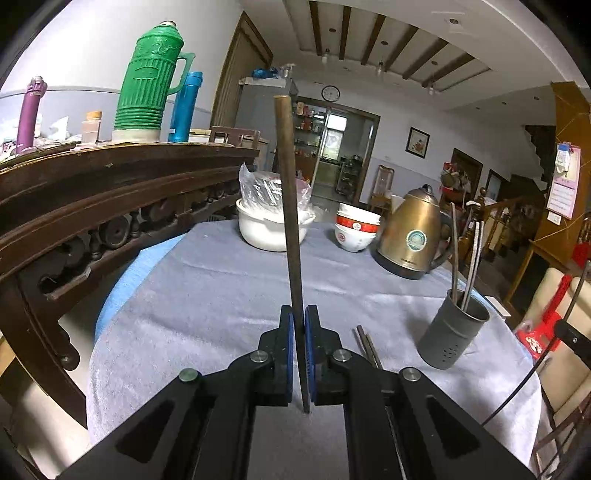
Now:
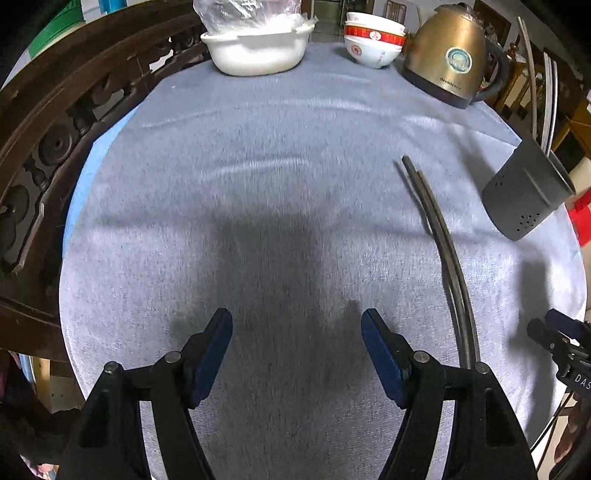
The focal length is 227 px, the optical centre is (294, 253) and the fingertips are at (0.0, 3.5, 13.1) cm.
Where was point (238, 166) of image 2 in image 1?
[254, 320]
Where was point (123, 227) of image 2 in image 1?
[171, 329]
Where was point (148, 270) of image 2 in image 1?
[188, 364]
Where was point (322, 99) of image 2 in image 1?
[312, 281]
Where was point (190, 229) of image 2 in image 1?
[224, 349]
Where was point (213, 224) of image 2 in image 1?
[237, 350]
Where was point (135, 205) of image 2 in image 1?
[178, 319]
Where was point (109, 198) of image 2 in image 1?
[156, 304]
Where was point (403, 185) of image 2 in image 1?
[355, 342]
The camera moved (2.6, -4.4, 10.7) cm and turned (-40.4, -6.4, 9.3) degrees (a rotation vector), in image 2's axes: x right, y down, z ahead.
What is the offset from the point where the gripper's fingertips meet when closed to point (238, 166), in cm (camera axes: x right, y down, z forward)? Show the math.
Same point in image 1: (254, 320)
Lens distortion: too large to triangulate
Depth by eye ~ 18.0 cm
Right of the camera ~ -4.8 cm
Down from the camera ~ -7.4 cm
Offset = (right, down, depth) - fingertips = (-4.8, -7.4, 18.0) - (0.0, 3.5, 13.1) = (-4.8, -10.9, 4.9) cm
Between the fingers? no
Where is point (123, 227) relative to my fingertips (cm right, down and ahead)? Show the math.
Same point in image 1: (171, 329)
Lens distortion: too large to triangulate
Depth by eye ~ 15.3 cm
Right of the camera ~ -14.7 cm
Down from the camera ~ -2.3 cm
Offset = (right, down, depth) - fingertips = (-14.7, -2.3, 15.3) - (0.0, 3.5, 13.1) = (-14.7, -5.8, 2.2) cm
Between the fingers? no
